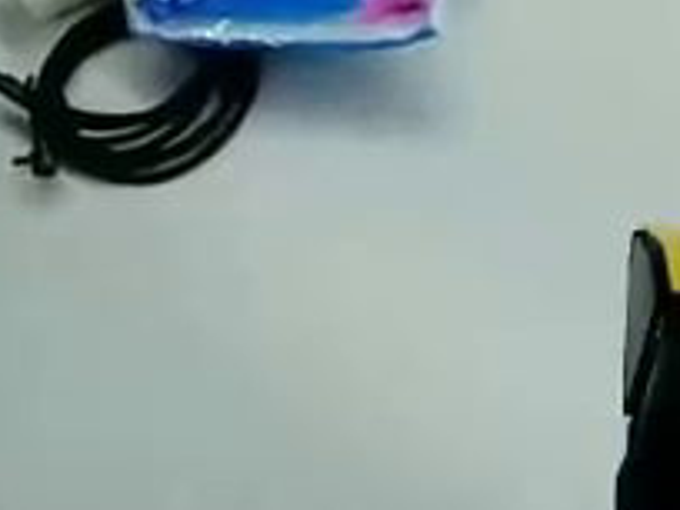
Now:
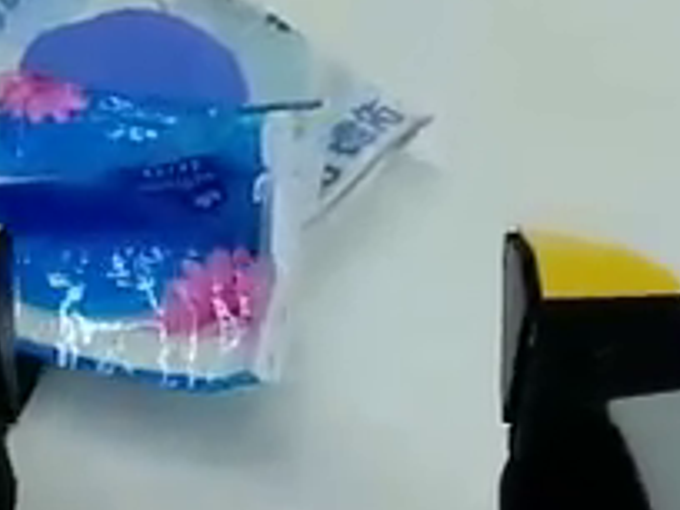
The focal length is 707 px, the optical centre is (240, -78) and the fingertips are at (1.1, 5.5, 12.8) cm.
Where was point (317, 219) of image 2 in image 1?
out of view
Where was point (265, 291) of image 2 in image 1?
out of view
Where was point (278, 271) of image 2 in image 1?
out of view
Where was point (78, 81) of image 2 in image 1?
out of view
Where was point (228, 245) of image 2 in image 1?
out of view
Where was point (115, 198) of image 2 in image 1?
out of view
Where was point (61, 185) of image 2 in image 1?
out of view
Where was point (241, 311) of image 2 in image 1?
[416, 2]
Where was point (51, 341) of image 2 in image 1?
[267, 39]
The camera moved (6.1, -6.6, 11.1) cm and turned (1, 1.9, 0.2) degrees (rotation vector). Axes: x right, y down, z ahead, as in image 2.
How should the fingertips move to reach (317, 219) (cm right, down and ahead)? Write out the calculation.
Match in image 1: out of view, so can't triangulate
Depth ≈ 20.3 cm
Right of the camera ≈ 2.4 cm
Down from the camera ≈ 9.1 cm
From the fingertips = (right, down, depth) - fingertips = (2.4, 9.1, 20.3) - (1.1, 5.5, 12.8) = (1.3, 3.6, 7.5) cm
Between the fingers? no
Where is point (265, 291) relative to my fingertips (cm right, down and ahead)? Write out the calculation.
Match in image 1: out of view, so can't triangulate
Depth ≈ 16.5 cm
Right of the camera ≈ 0.6 cm
Down from the camera ≈ 9.6 cm
From the fingertips = (right, down, depth) - fingertips = (0.6, 9.6, 16.5) - (1.1, 5.5, 12.8) = (-0.5, 4.1, 3.7) cm
Between the fingers? no
